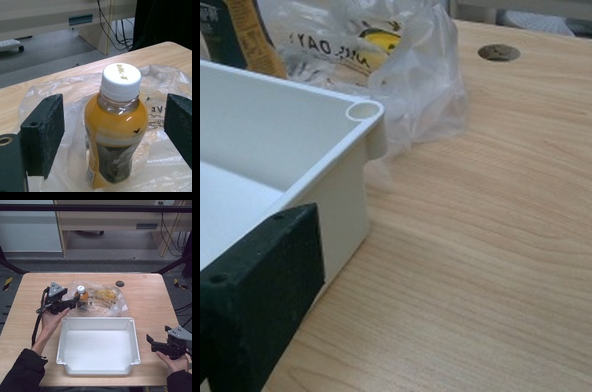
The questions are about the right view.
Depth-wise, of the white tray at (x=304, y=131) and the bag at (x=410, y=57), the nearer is the white tray.
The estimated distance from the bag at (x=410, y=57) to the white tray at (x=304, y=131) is 9.8 cm.
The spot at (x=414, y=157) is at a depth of 27.9 cm.
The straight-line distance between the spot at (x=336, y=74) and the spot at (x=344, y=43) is 3.4 cm.
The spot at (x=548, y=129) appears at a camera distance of 28.7 cm.
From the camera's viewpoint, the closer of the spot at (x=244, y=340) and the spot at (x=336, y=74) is the spot at (x=244, y=340).
